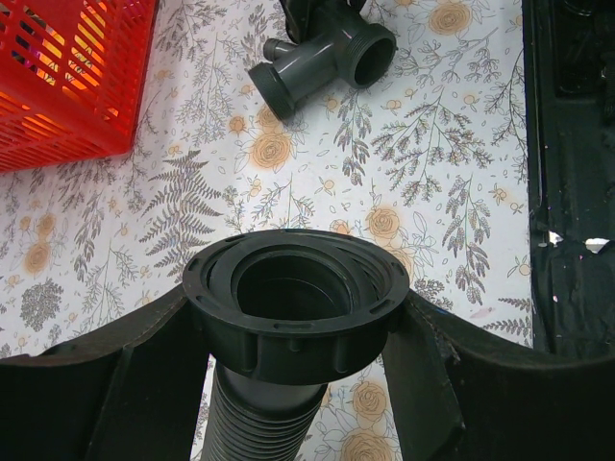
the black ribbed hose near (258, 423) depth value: 13 cm.
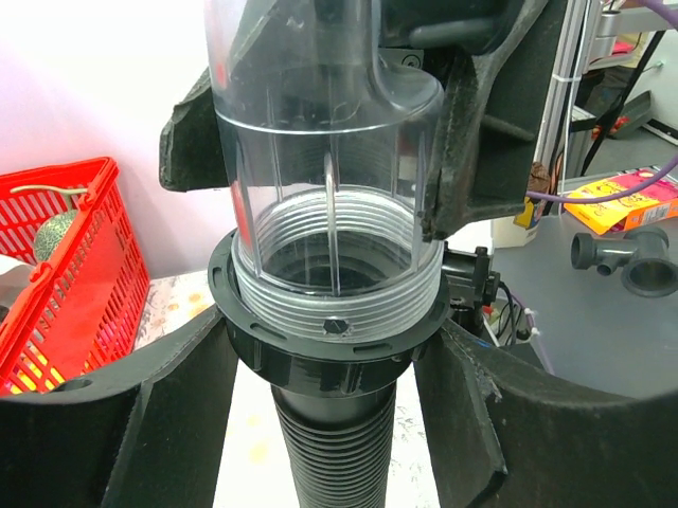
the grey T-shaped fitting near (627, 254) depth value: 60 cm.
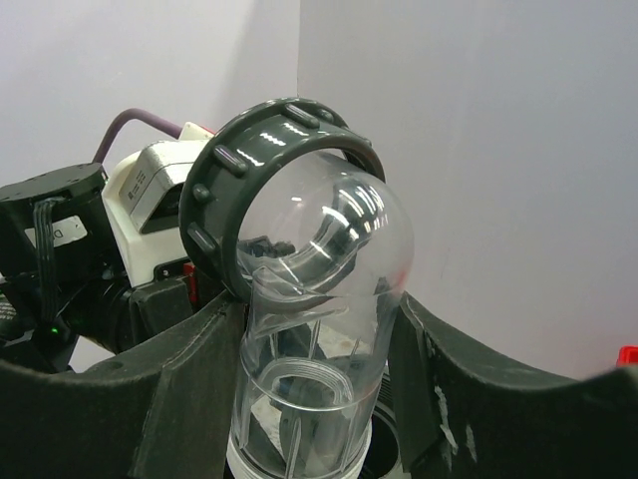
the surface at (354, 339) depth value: 11 cm.
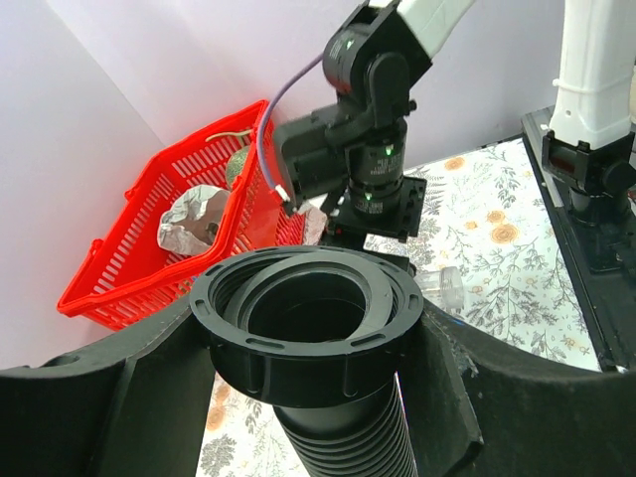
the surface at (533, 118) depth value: 73 cm.
